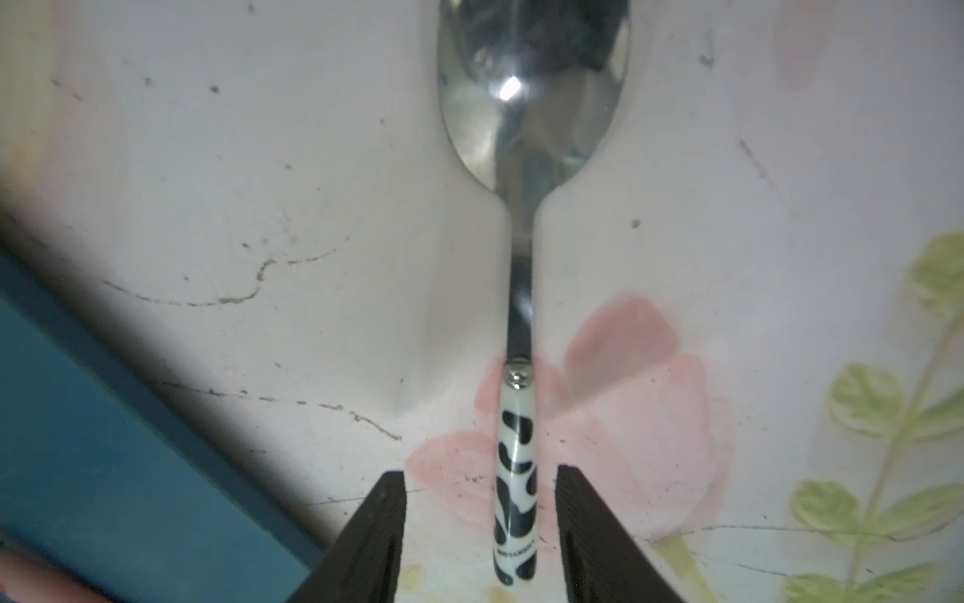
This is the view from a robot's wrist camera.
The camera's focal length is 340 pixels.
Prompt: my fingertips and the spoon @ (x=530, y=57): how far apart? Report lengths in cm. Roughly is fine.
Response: The gap is 10 cm.

